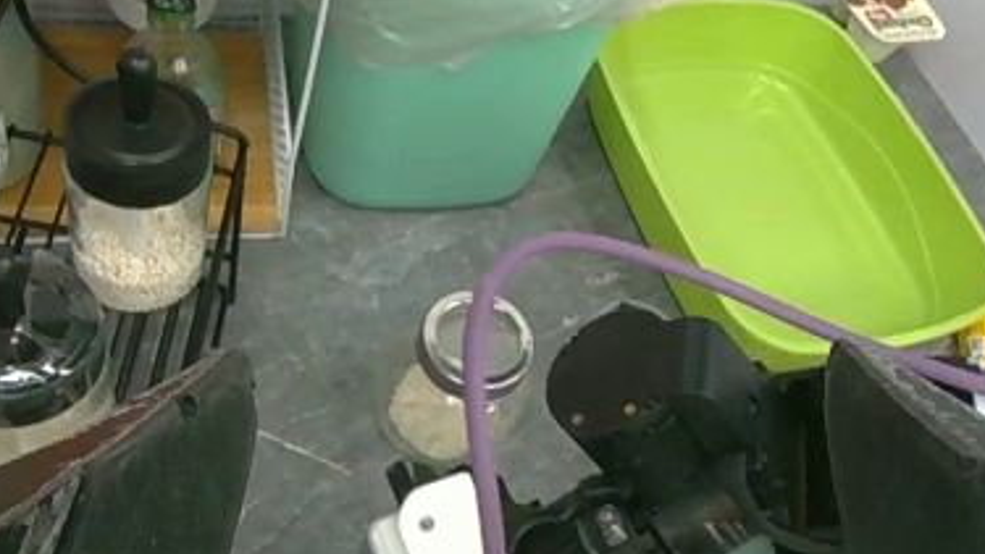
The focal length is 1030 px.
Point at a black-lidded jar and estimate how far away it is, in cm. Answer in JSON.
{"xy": [135, 132], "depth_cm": 44.1}
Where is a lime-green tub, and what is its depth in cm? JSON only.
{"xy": [773, 164], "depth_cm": 93.2}
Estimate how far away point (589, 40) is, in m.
0.670
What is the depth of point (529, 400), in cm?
71.7
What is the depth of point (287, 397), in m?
0.664
